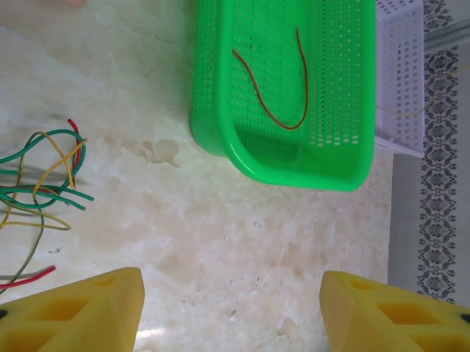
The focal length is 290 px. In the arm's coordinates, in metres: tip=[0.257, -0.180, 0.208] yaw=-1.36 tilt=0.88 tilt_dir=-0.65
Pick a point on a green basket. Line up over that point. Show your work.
Green basket: pixel (325, 154)
Where the gripper would land: (72, 230)
Error right in the picture: about 0.308 m
Error up in the picture: about 0.093 m
Picture right, in the arm's axes = (cos(yaw), sin(yaw)) = (cos(-1.36), sin(-1.36)) = (0.209, -0.978)
Picture up, in the arm's axes = (-sin(yaw), cos(yaw)) = (0.978, 0.209)
Move = error right * picture right + error up * picture up = 0.308 * (0.209, -0.978) + 0.093 * (0.978, 0.209) = (0.155, -0.282) m
Target = tip + move = (0.257, -0.180) + (0.155, -0.282) = (0.412, -0.462) m
Length of the move = sqrt(0.155^2 + (-0.282)^2) = 0.322 m
Lined up before moving (within 0.02 m)? 0.322 >= 0.02, so no
